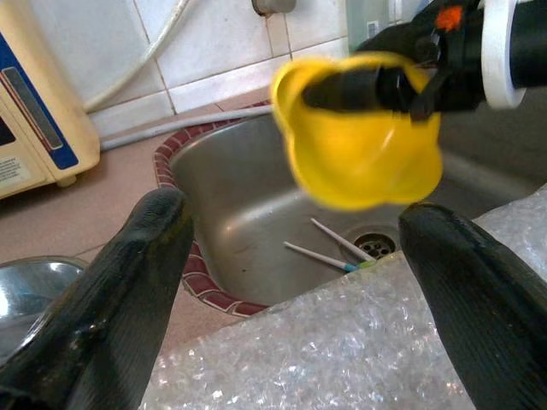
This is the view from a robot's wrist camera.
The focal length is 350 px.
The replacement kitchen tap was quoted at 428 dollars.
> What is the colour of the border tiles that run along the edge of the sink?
The border tiles are dark red.
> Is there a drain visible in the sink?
Yes, there is.
> how far apart the spot seen at column 359, row 145 and point column 87, row 144
(Unit: cm) Number only.
25.1
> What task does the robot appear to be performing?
The robot appears to be moving a yellow, bowl-like object over or into the sink.
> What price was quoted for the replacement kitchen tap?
428 dollars
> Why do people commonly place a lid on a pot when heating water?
A lid retains heat and steam, so the water boils more quickly.
> Farther one, the spot seen at column 359, row 145 or point column 205, row 232?
point column 205, row 232
> Please determine whether point column 377, row 91 is closer to the camera than point column 37, row 103. Answer yes or no.
Yes
